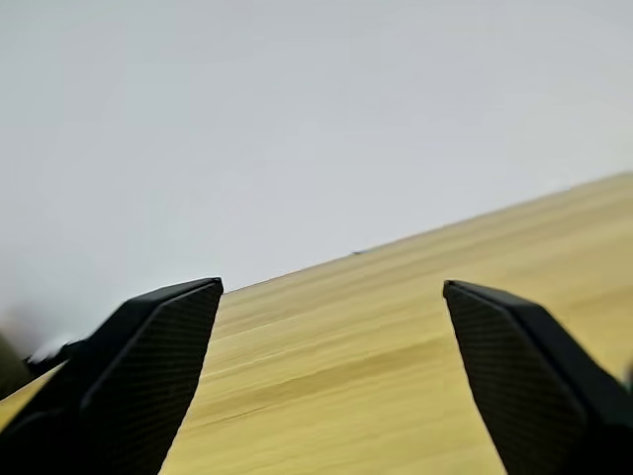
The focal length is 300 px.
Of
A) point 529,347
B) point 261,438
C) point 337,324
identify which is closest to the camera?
point 529,347

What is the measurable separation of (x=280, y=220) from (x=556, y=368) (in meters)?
0.735

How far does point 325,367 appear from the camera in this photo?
0.320 m

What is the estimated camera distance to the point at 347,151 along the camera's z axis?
70.7cm

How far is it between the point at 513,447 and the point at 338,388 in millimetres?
232

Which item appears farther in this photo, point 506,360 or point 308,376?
point 308,376

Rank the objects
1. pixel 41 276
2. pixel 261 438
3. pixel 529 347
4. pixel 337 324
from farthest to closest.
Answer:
pixel 41 276 → pixel 337 324 → pixel 261 438 → pixel 529 347

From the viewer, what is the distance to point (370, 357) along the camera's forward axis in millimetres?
313

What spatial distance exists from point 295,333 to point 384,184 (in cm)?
45.3

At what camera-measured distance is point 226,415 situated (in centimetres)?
28.8

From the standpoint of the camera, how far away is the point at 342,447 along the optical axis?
213 millimetres

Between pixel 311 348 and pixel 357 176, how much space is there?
1.570ft

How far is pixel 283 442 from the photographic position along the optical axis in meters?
0.234

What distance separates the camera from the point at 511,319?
6.5cm

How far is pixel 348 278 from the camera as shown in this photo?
58.8 cm

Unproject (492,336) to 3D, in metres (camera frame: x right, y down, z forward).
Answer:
(0.041, 0.019, 0.072)

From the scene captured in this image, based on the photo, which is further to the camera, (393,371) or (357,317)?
(357,317)

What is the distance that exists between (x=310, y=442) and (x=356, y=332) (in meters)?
0.166

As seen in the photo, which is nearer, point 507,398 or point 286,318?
point 507,398

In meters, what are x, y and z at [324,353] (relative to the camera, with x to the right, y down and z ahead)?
(0.003, 0.112, 0.349)

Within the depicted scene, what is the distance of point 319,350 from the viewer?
35.8 centimetres

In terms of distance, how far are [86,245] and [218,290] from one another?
0.926m

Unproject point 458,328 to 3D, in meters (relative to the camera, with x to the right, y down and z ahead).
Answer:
(0.042, 0.022, 0.092)
